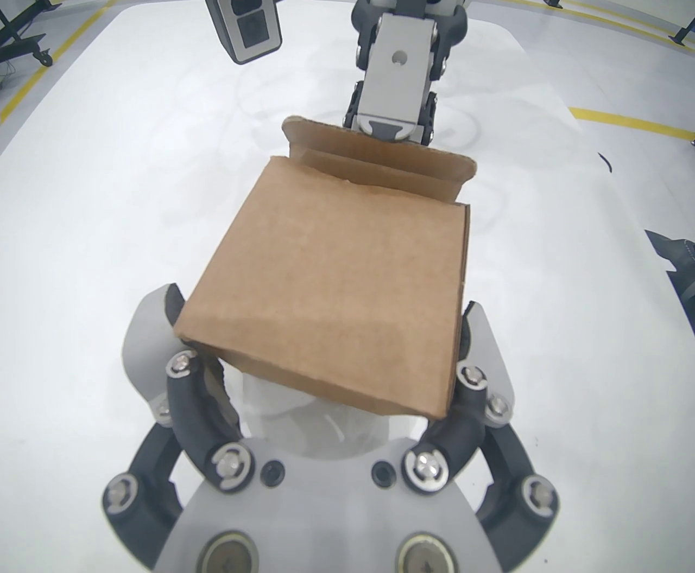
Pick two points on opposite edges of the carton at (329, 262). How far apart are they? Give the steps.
True size ~ 8.1 cm
Opposite edges: (224, 236), (461, 295)
Apparent size = sqrt((461 - 224)**2 + (295 - 236)**2) = 244 px
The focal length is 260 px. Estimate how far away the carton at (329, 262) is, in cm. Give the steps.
Depth = focal length * true size / apparent size = 260 * 8.1 / 244 = 8.6 cm
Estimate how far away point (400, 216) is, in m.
0.095
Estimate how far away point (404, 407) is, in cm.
6.8
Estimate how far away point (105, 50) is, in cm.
28.2
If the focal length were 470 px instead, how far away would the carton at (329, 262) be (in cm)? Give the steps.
Depth = focal length * true size / apparent size = 470 * 8.1 / 244 = 15.6 cm
